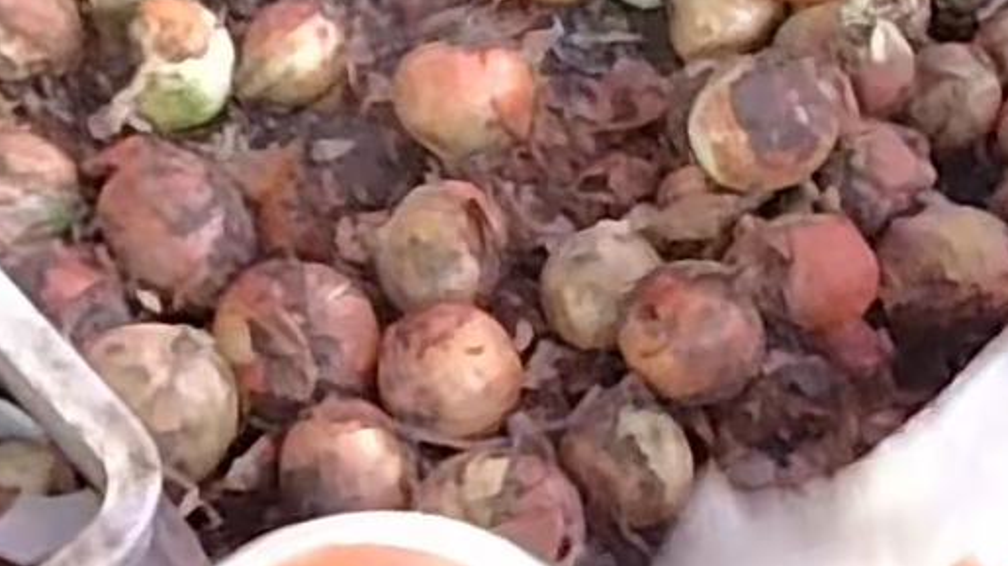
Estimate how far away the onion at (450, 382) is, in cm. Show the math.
Opposite edges: (375, 376), (525, 376)
Actual span: about 8.2 cm
Span in pixels = 525 - 375 = 150 px
Focal length: about 1370 px
Distance from the camera = focal length * actual span / span in pixels = 1370 * 8.2 / 150 = 74.9 cm
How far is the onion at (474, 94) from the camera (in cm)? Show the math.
Opposite edges: (392, 101), (537, 101)
Actual span: about 9.1 cm
Span in pixels = 537 - 392 = 145 px
Distance from the camera = focal length * actual span / span in pixels = 1370 * 9.1 / 145 = 86.0 cm
